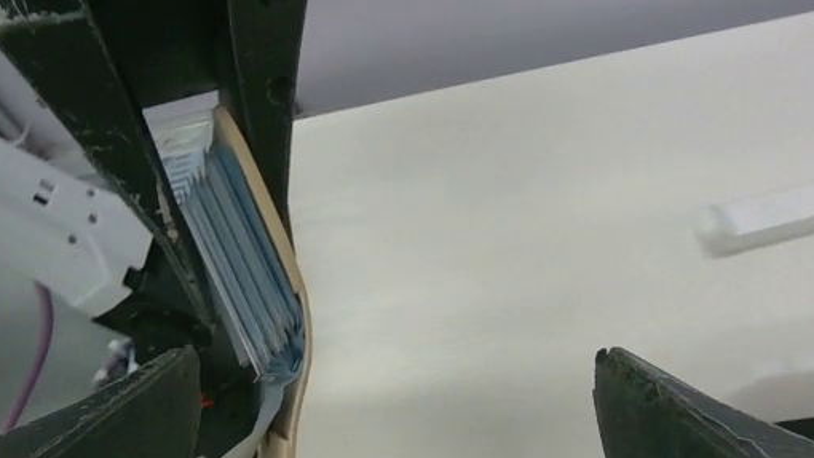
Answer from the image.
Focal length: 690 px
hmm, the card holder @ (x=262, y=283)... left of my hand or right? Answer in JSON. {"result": "left"}
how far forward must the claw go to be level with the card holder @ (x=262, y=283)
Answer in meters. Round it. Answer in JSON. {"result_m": 0.04}
